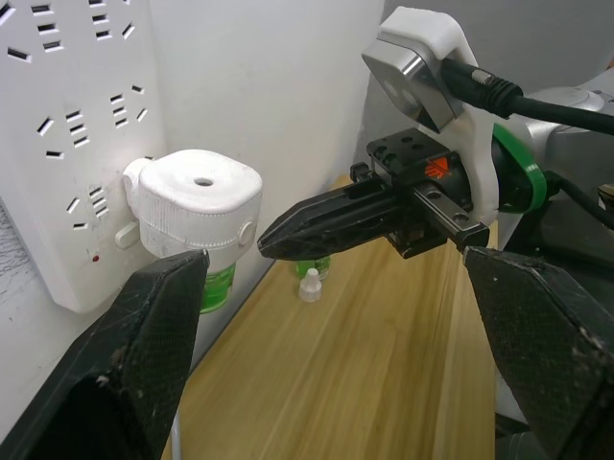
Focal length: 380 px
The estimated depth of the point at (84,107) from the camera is 6.2 inches.
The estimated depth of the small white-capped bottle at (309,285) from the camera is 17.3 inches.
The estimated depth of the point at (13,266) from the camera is 6.9 inches.
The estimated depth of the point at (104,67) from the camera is 6.3 inches.
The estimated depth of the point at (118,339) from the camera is 2.4 inches.
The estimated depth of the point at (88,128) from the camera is 6.5 inches.
